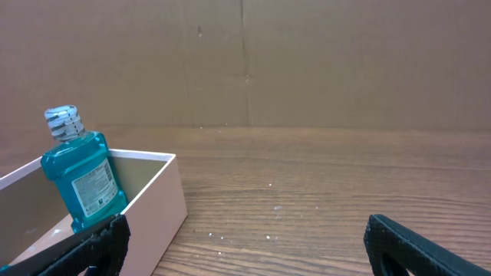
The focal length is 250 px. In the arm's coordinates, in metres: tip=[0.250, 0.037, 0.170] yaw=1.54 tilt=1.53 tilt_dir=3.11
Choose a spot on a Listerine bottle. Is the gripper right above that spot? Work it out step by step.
Listerine bottle: pixel (75, 165)
Going straight down, the gripper lands: below the image
Offset right in the image ≈ -0.200 m
Offset up in the image ≈ 0.171 m
Image right, in the arm's axes = (cos(yaw), sin(yaw)) = (cos(1.54), sin(1.54)) = (0.031, 1.000)
Image up, in the arm's axes = (-sin(yaw), cos(yaw)) = (-1.000, 0.031)
Move = offset right × image right + offset up × image up = -0.200 × (0.031, 1.000) + 0.171 × (-1.000, 0.031) = (-0.177, -0.195) m
New position = tip + move = (0.250, 0.037) + (-0.177, -0.195) = (0.073, -0.158) m
Distance to move = √((-0.177)² + (-0.195)²) = 0.263 m
Lined up (within 0.02 m)? 0.263 ≥ 0.02, so no
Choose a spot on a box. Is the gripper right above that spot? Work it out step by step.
Box: pixel (34, 217)
Going straight down, the gripper lands: below the image
Offset right in the image ≈ -0.286 m
Offset up in the image ≈ 0.173 m
Image right, in the arm's axes = (cos(yaw), sin(yaw)) = (cos(1.54), sin(1.54)) = (0.031, 1.000)
Image up, in the arm's axes = (-sin(yaw), cos(yaw)) = (-1.000, 0.031)
Move = offset right × image right + offset up × image up = -0.286 × (0.031, 1.000) + 0.173 × (-1.000, 0.031) = (-0.182, -0.281) m
New position = tip + move = (0.250, 0.037) + (-0.182, -0.281) = (0.068, -0.244) m
Distance to move = √((-0.182)² + (-0.281)²) = 0.335 m
Lined up (within 0.02 m)? 0.335 ≥ 0.02, so no
